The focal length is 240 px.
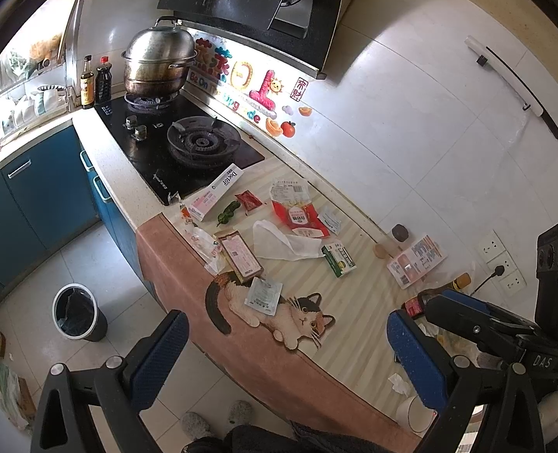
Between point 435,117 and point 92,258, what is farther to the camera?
point 92,258

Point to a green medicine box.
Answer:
(339,257)

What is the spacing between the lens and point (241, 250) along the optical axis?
2.006 ft

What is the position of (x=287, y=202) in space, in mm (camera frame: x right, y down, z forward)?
(29, -77, 777)

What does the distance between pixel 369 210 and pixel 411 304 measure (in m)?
0.389

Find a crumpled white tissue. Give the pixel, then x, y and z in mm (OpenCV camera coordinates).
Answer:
(282, 243), at (9, 49, 671)

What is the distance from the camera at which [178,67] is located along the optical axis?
2.112 feet

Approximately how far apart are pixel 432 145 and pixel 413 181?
137mm

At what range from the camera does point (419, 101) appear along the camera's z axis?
1.753 ft

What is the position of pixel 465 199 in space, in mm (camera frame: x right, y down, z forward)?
(588, -94, 580)

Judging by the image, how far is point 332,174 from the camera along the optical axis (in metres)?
0.820

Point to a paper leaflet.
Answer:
[416,260]

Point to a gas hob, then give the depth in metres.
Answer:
(185, 148), 0.696 metres

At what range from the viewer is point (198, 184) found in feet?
2.262

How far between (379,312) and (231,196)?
1.926 feet

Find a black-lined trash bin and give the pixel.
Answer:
(79,318)

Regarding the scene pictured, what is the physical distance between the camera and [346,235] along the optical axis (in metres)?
0.802

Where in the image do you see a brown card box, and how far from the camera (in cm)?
(240, 255), 60.3 cm

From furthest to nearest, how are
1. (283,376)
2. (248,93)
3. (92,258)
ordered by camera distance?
(92,258)
(248,93)
(283,376)

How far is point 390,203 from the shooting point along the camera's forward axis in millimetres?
749

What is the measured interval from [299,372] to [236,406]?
30.07 inches

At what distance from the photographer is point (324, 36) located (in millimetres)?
504

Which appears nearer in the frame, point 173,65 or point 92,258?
point 173,65
